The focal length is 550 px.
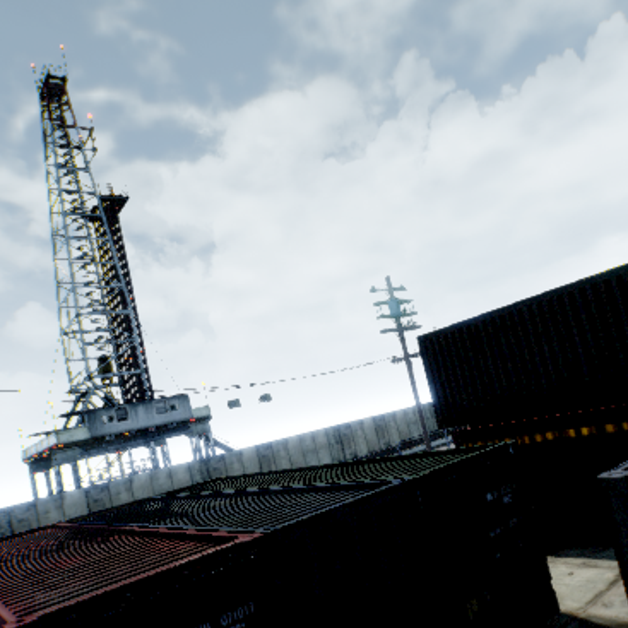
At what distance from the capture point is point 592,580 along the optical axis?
9677 mm

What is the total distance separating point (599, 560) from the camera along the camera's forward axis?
10595mm

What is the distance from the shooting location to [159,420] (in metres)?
38.0

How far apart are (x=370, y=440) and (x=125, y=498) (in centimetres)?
1920

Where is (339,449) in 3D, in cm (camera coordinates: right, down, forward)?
(209, 1096, 4126)

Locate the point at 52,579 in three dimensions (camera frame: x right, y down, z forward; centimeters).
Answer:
(-353, 370, 739)

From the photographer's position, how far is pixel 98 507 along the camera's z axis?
30994mm

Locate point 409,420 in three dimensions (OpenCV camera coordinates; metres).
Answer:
(8.41, 9.80, 46.20)

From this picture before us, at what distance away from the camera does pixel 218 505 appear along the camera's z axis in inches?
444

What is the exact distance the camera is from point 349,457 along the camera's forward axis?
4154 centimetres

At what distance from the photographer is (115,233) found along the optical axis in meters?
46.0

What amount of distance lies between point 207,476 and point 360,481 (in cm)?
2821

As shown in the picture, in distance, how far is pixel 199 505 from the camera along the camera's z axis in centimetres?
1225

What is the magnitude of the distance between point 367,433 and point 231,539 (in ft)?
123

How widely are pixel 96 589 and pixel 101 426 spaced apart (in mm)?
32108

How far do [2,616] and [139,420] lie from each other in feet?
110

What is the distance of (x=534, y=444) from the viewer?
41.8ft
